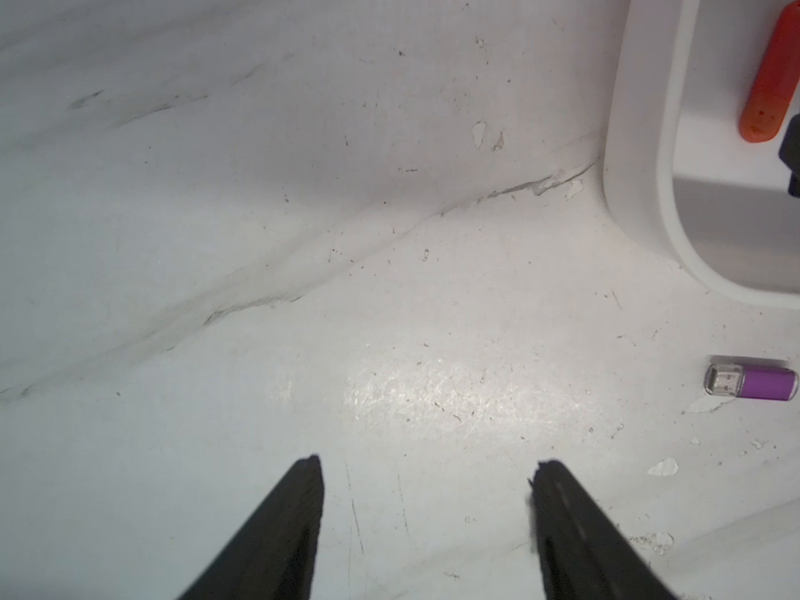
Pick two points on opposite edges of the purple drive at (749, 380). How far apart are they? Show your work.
True span: about 5.2 cm
Edge pixels: (705, 377), (797, 385)
Span in the image = sqrt((797 - 705)^2 + (385 - 377)^2) = 92 px
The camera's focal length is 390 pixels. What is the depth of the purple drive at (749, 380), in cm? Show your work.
Distance from the camera = focal length * true span / span in the image = 390 * 5.2 / 92 = 22.0 cm
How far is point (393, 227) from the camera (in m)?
0.20
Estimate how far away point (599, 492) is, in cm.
22.7
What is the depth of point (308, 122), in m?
0.18
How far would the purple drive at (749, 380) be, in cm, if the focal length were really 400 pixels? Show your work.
Distance from the camera = focal length * true span / span in the image = 400 * 5.2 / 92 = 22.6 cm
